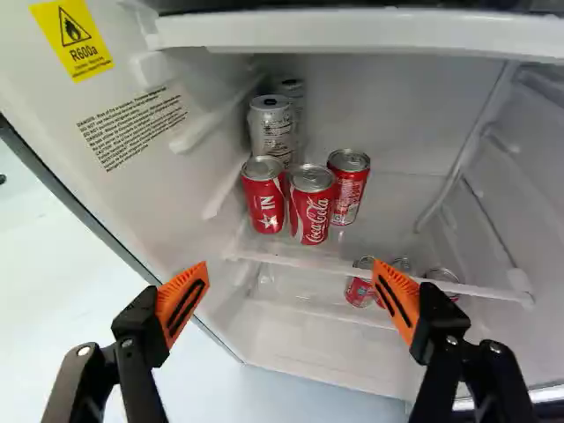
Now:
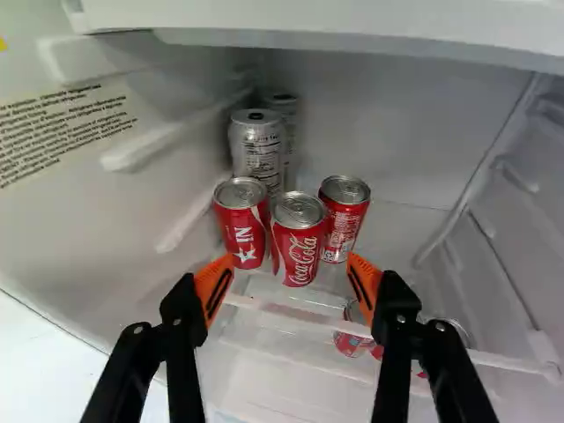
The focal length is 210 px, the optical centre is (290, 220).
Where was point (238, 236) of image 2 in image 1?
[263, 204]
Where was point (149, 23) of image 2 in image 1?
[207, 43]
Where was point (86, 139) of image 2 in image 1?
[161, 129]
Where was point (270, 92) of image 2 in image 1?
[278, 78]
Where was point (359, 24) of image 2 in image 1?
[355, 39]
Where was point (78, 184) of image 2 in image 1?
[158, 163]
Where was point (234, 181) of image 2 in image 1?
[257, 159]
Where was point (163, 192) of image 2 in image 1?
[205, 170]
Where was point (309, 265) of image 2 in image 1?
[322, 224]
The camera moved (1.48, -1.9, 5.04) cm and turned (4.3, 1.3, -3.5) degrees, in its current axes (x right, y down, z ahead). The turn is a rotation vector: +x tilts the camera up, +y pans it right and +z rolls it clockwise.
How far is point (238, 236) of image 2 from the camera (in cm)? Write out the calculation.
In image 1: (263, 204)
Lens distortion: small
With the camera's turn undone = (263, 204) rotated by (-4.3, -1.3, 3.5) degrees = (259, 218)
Parallax in x = 259 - 238 = 21 px
Pixels from centre = 259 - 290 = -31 px
Depth = (focal length * move right - pixels from centre * move ahead) / parallax = (210 * 1.48 - (-31) * 5.04) / 21 = (310.8 - (-156.24)) / 21 = 467.04 / 21 = 22.2 cm
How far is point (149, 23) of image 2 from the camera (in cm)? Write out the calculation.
In image 1: (207, 43)
Lens distortion: too large to triangulate
Estimated depth ≈ 9.1 cm
